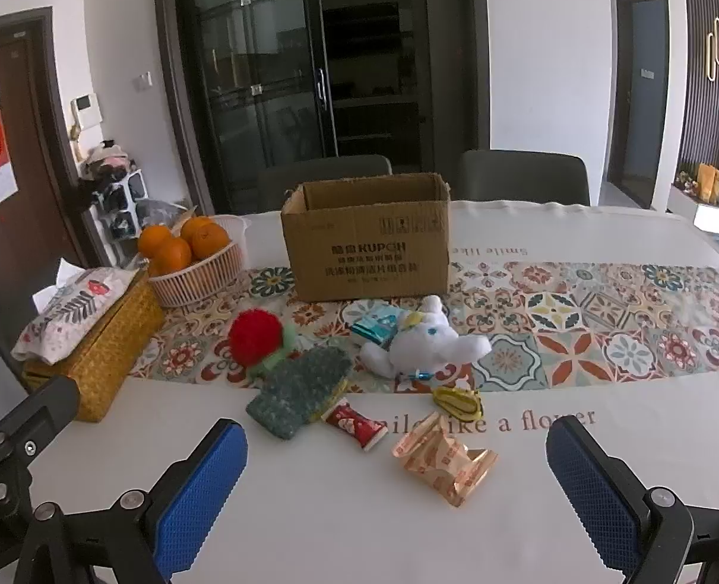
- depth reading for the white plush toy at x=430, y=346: 39 cm.
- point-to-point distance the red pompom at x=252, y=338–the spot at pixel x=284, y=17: 170 cm.
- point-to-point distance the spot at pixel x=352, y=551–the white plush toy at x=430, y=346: 23 cm.
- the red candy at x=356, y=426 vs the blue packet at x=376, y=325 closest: The red candy.
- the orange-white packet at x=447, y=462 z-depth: 30 cm.
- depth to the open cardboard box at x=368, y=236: 50 cm.
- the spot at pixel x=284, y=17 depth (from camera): 139 cm.
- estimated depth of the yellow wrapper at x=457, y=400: 38 cm.
